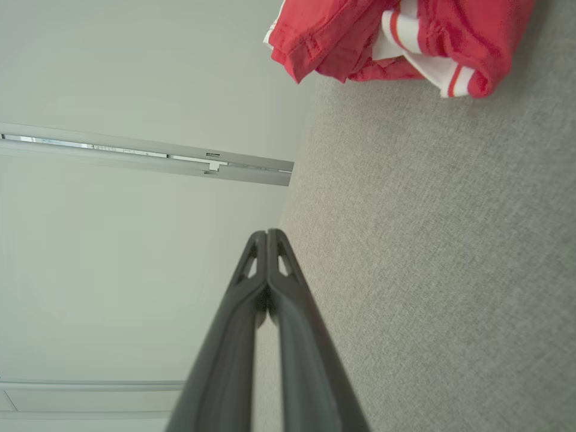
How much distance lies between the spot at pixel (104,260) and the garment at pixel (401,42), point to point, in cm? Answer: ~88.3 cm
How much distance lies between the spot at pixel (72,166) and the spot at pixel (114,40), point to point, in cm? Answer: ~30.0 cm
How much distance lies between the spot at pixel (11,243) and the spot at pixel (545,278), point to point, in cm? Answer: ~100.2 cm
